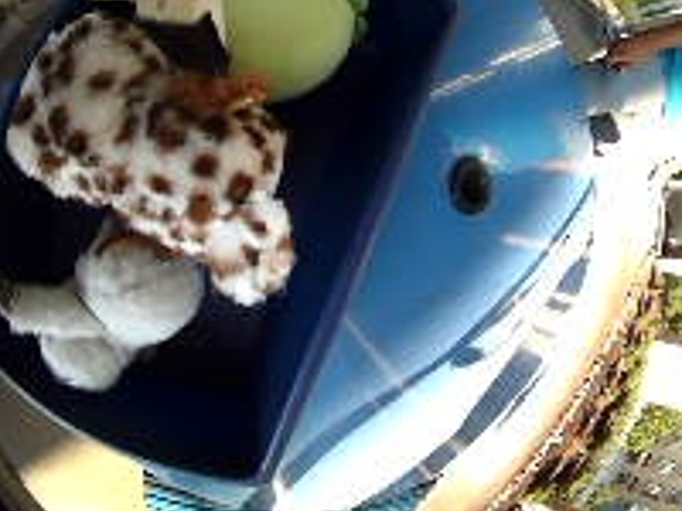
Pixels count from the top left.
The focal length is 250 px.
<question>Could you figure out which of the point at <417, 281> and the point at <274, 386> is farther away?</question>
<answer>point at <417, 281></answer>
<question>From the viewpoint of this shot, is the point at <475, 63> under 14 centimetres away? Answer yes or no.</question>
<answer>no</answer>
<question>Could you estimate how far the point at <526, 189> is from the camera? I need it in centimeters. Leave out the unit.</question>
<answer>32.4</answer>
<question>Find the depth of the point at <468, 49>. I need it in centimeters. Leave out the unit.</question>
<answer>24.1</answer>
